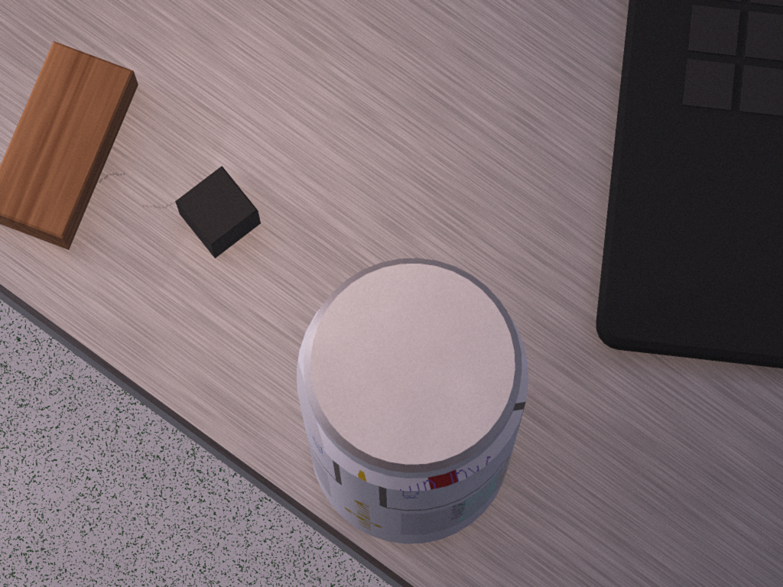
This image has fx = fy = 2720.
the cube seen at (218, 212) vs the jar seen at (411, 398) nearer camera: The jar
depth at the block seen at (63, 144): 89.9 cm
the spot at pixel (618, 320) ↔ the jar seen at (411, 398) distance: 16.4 cm
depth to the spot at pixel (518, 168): 91.6 cm
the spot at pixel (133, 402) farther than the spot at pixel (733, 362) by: 73.8 cm
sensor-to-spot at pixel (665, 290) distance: 89.5 cm
